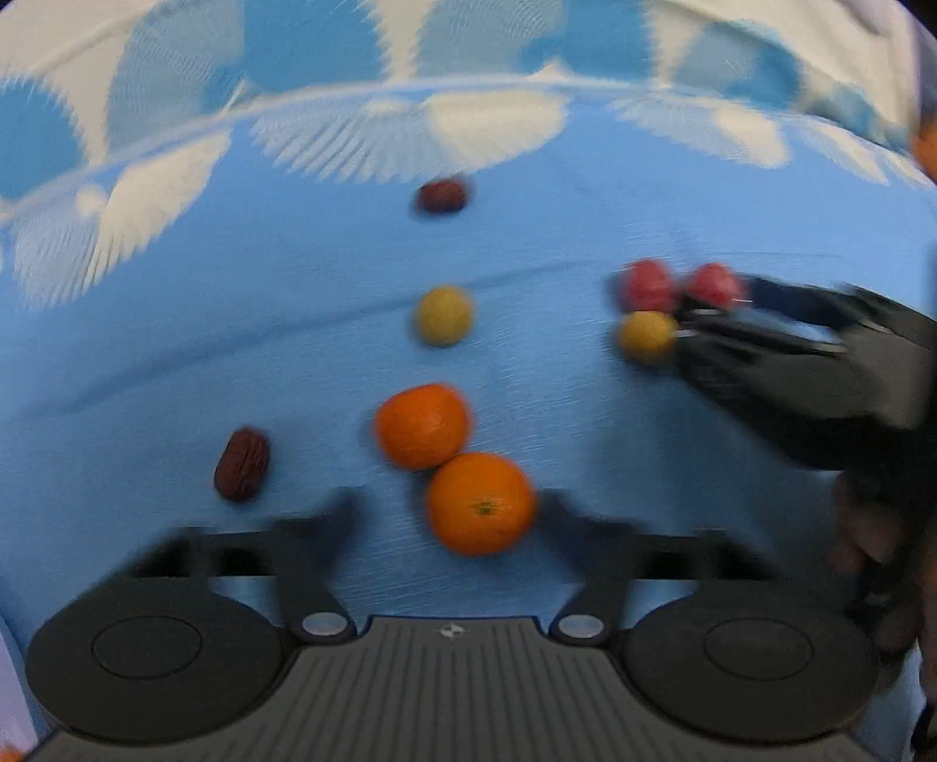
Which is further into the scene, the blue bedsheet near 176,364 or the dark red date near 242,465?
blue bedsheet

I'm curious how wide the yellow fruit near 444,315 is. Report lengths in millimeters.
27

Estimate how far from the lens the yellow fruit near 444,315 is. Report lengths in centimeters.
18.8

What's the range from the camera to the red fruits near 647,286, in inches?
7.8

